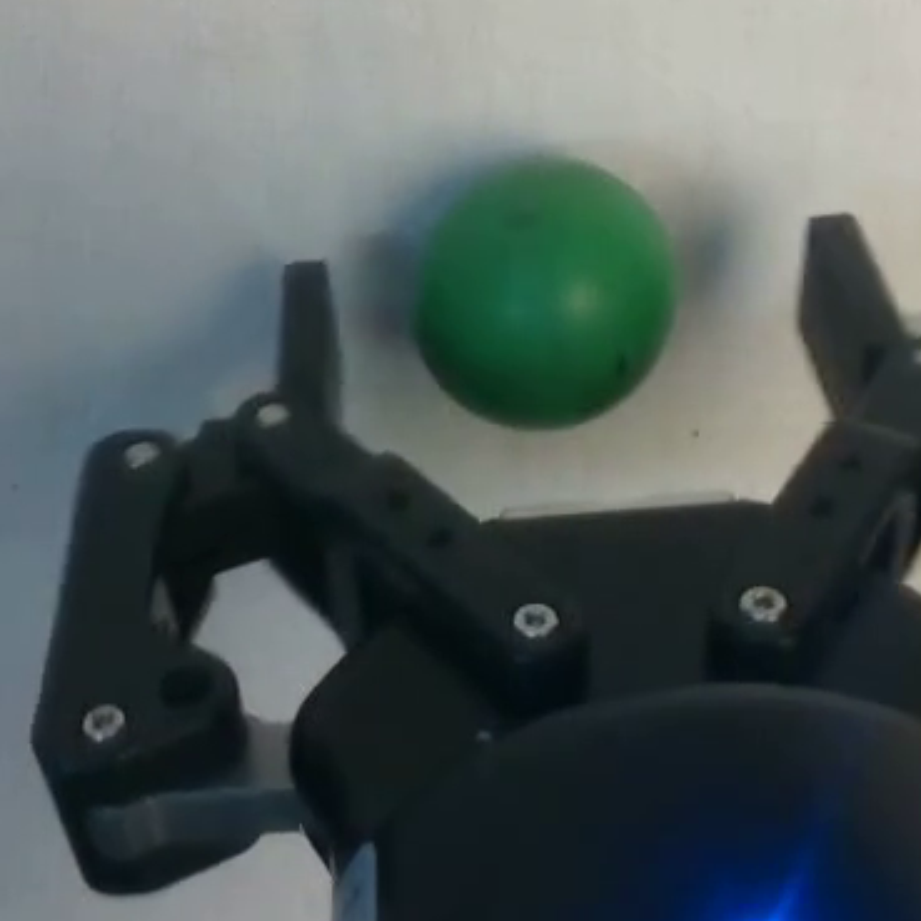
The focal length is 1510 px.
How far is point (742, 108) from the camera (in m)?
0.256
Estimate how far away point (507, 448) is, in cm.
29.3
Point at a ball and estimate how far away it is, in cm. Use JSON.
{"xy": [545, 290], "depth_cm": 22.9}
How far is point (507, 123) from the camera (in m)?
0.254
